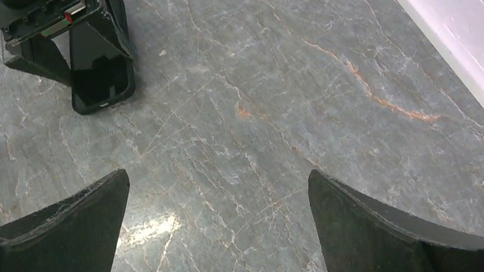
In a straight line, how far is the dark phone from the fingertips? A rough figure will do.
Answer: The dark phone is 26 centimeters away.
